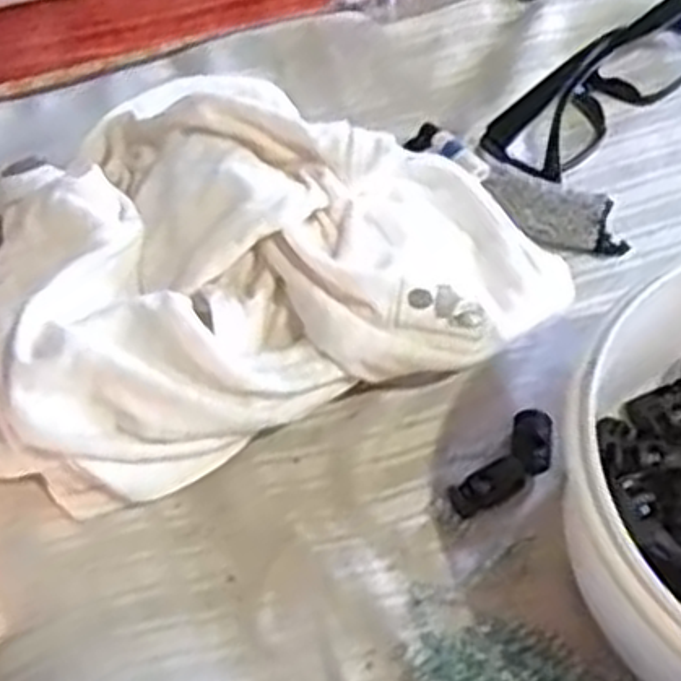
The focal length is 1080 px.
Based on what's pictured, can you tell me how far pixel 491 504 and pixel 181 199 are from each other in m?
0.16

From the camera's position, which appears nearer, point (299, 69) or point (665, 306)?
point (665, 306)

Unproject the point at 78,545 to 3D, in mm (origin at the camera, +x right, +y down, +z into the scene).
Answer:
(-93, 73, 379)

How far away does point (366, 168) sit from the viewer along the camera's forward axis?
42.2 cm

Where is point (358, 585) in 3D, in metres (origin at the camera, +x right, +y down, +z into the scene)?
(0.005, 0.085, 0.383)

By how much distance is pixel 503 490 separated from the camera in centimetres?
40.1

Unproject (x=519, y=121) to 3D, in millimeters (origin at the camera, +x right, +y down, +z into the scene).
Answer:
(77, -96, 479)

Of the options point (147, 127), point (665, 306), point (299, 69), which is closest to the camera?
point (665, 306)

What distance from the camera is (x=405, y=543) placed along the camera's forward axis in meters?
0.40

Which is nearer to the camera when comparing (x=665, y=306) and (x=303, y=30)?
(x=665, y=306)

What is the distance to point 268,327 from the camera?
400 millimetres

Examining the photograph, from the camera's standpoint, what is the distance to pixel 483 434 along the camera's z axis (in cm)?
42.0

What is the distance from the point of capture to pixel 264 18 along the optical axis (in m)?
0.55

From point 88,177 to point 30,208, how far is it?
0.03 metres

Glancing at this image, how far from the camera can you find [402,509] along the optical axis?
402 millimetres

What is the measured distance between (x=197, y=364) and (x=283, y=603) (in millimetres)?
88

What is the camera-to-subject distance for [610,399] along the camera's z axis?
1.363ft

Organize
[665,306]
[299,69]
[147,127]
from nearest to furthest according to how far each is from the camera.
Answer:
1. [665,306]
2. [147,127]
3. [299,69]

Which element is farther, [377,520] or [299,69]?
[299,69]

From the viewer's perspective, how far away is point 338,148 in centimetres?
42.0

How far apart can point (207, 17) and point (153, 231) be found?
188 mm

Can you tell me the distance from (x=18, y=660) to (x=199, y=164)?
19.4 centimetres

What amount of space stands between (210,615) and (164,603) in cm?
1.7
